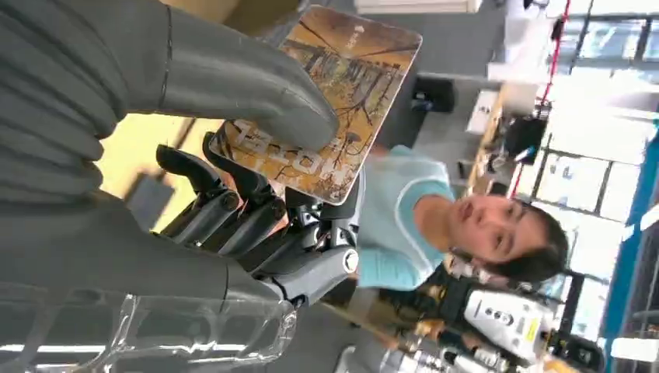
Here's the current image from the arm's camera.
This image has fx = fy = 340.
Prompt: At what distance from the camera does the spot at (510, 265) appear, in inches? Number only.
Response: 28.2

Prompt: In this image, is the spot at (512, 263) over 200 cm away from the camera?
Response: No

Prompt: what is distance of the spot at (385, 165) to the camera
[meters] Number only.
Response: 0.896

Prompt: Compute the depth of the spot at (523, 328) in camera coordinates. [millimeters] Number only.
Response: 1600

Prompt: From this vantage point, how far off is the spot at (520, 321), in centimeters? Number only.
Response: 160.9

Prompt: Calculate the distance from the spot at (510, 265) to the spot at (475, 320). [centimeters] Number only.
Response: 116.5

